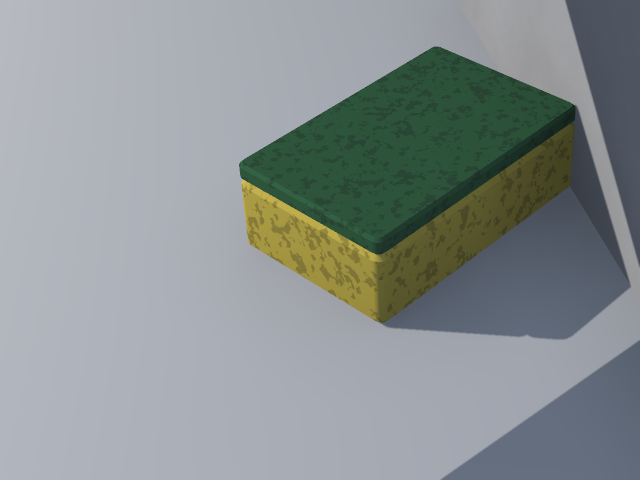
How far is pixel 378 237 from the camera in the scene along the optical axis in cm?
36.7

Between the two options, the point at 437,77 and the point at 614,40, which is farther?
the point at 437,77

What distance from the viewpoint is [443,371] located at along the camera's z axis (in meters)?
0.370

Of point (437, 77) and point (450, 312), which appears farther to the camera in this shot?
point (437, 77)

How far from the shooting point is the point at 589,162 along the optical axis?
41.2 cm

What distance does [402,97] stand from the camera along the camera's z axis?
423mm

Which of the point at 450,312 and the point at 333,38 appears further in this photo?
the point at 333,38

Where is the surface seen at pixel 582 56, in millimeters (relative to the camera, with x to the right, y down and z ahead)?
(80, -56, 401)

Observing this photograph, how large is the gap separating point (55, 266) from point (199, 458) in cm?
9.9

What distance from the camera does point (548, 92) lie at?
0.440 m

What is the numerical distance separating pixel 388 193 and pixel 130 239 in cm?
9.3

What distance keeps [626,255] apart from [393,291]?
72mm

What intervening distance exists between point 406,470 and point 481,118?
123 millimetres

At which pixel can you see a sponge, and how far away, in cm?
(407,179), 38.8 cm

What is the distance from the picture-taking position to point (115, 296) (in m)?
0.405

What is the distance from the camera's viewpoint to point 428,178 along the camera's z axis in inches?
15.25

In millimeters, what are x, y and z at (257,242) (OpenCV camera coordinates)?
(-20, 1, 413)

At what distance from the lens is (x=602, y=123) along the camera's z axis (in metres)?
0.394
